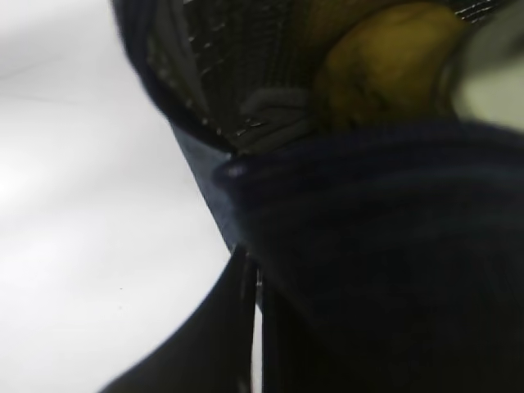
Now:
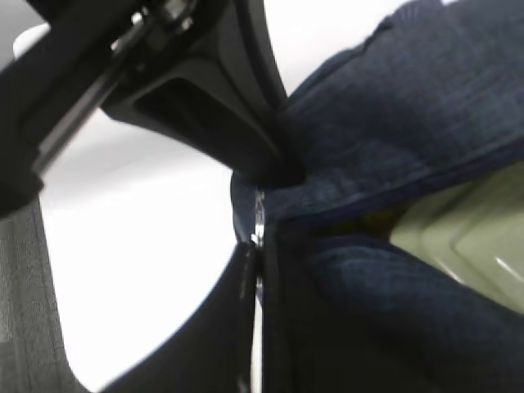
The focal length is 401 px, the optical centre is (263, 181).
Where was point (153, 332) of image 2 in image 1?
[56, 285]
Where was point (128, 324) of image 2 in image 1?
[20, 277]
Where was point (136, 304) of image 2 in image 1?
[33, 247]
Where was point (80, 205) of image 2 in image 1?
out of view
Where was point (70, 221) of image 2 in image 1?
out of view
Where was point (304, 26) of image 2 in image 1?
out of view
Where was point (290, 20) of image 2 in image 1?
out of view
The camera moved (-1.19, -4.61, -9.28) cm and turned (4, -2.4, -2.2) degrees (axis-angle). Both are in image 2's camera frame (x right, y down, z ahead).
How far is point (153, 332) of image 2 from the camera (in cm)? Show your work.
Same point in image 1: (56, 285)
Lens distortion: small
Corrected for the turn = (56, 285) rotated by (-4, 2.4, 2.2) degrees = (69, 305)
Shift in x = 69 - 153 = -84 px
Pixels from centre = 69 - 263 = -194 px
Depth = (focal length × move right - pixels from centre × move ahead) / shift = (401 × (-1.19) - (-194) × (-9.28)) / (-84) = (-477.19 - 1800.32) / (-84) = -2277.51 / (-84) = 27.1 cm
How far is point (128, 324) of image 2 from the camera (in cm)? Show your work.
Same point in image 1: (20, 277)
Lens distortion: small
Corrected for the turn = (20, 277) rotated by (-4, 2.4, 2.2) degrees = (34, 295)
Shift in x = 34 - 128 = -94 px
Pixels from centre = 34 - 263 = -229 px
Depth = (focal length × move right - pixels from centre × move ahead) / shift = (401 × (-1.19) - (-229) × (-9.28)) / (-94) = (-477.19 - 2125.12) / (-94) = -2602.31 / (-94) = 27.7 cm
